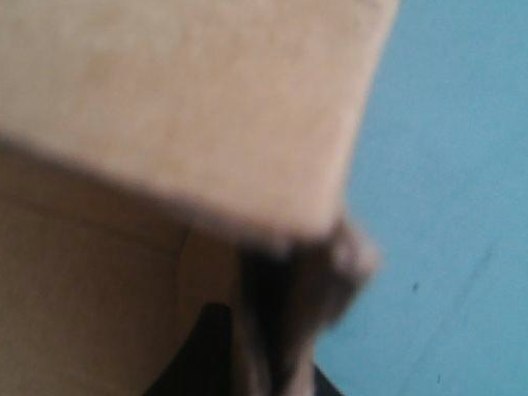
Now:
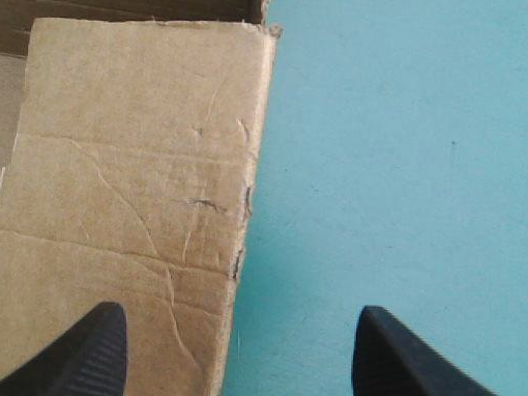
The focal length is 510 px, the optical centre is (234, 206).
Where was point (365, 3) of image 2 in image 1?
out of view
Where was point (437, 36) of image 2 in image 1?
out of view
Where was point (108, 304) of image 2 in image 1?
on the gripper
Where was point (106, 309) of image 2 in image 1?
on the gripper
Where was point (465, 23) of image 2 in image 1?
out of view
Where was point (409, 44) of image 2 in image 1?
out of view
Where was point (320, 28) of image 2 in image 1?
out of view
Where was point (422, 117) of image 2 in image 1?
out of view
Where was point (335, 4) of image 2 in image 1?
out of view
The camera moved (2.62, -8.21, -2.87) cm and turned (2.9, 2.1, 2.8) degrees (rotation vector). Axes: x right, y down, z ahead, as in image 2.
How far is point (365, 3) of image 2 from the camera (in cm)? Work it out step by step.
In image 1: out of view, so can't triangulate
Depth by eye ≈ 27.7 cm
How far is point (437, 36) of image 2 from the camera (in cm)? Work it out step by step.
In image 1: out of view, so can't triangulate
Depth by eye ≈ 27.7 cm
